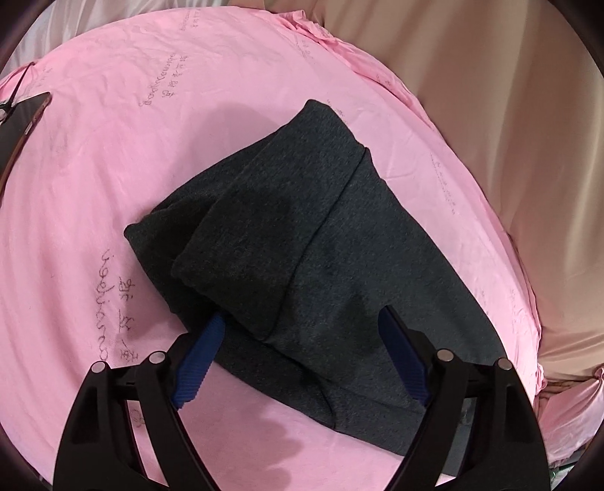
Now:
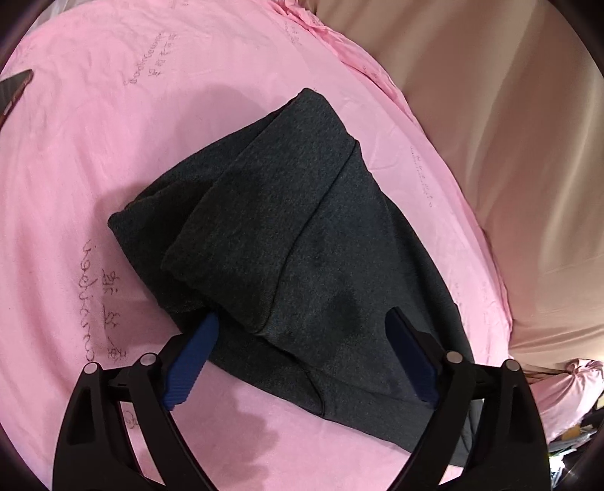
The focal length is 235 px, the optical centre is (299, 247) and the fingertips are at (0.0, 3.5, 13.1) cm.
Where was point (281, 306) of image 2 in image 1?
[289, 314]
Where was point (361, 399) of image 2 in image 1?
[375, 412]
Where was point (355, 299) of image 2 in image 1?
[369, 309]
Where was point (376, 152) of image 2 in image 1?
[393, 161]
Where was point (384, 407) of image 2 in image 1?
[401, 420]
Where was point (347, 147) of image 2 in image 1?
[355, 155]
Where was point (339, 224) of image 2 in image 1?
[352, 232]
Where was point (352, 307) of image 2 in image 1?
[366, 317]
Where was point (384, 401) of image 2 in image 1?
[400, 414]
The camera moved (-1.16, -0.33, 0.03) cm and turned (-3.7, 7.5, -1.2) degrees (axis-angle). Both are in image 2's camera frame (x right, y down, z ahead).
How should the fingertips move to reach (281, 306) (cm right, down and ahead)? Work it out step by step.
Match in image 1: (289, 314)
Lens distortion: small
Corrected for the turn = (289, 314) rotated by (3.7, -7.5, 1.2) degrees = (257, 298)
Shift in x = 257 − 281 = -24 px
Pixels from centre = 257 − 299 = -42 px
Depth = (focal length × move right − pixels from centre × move ahead) ÷ shift = (235 × (-1.16) − (-42) × 0.03) ÷ (-24) = (-272.6 − (-1.26)) ÷ (-24) = -271.34 ÷ (-24) = 11.3 cm
Right of the camera = (x − centre x) × depth ÷ focal length = (281 − 299) × 11.3 ÷ 235 = -0.9 cm
Down from the camera = (y − centre y) × depth ÷ focal length = (306 − 247) × 11.3 ÷ 235 = 2.8 cm
Offset = (right, down, depth) − fingertips = (-0.9, 2.8, 11.3) − (0.0, 3.5, 13.1) = (-0.9, -0.7, -1.8) cm
Would the fingertips close on that exact spot? maybe
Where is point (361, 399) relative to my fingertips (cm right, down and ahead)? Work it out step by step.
Match in image 1: (375, 412)
Lens distortion: too large to triangulate
Estimated depth ≈ 13.7 cm
Right of the camera ≈ 4.4 cm
Down from the camera ≈ 10.8 cm
Offset = (right, down, depth) − fingertips = (4.4, 10.8, 13.7) − (0.0, 3.5, 13.1) = (4.4, 7.3, 0.6) cm
Would the fingertips close on that exact spot? no
